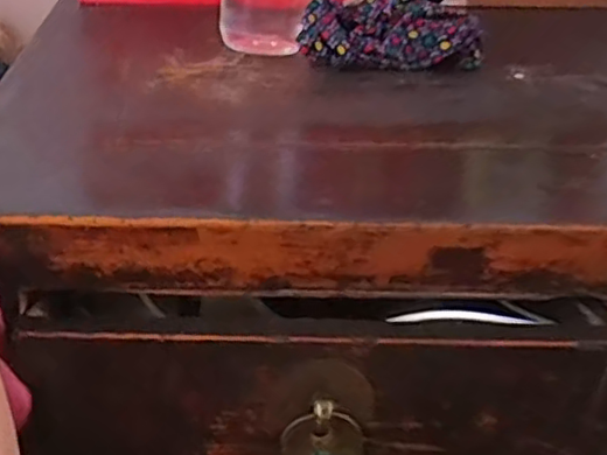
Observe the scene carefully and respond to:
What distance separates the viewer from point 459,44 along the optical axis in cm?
53.3

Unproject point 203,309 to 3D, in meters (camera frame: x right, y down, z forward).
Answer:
(-0.048, 0.038, 0.339)

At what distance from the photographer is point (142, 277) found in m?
0.321

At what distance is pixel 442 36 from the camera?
1.744ft

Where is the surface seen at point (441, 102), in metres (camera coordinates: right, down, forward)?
(0.086, -0.082, 0.484)

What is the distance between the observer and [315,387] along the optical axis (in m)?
0.330

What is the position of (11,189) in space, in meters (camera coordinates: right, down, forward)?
(-0.180, -0.023, 0.419)

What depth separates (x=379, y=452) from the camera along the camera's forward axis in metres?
0.352

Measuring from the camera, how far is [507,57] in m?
0.567

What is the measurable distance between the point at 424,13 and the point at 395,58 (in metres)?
0.040

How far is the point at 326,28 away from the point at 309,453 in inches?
11.93

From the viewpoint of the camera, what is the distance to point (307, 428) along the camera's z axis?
0.335m

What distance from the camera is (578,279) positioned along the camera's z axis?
0.358 metres

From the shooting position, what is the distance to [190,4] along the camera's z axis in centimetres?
66.0
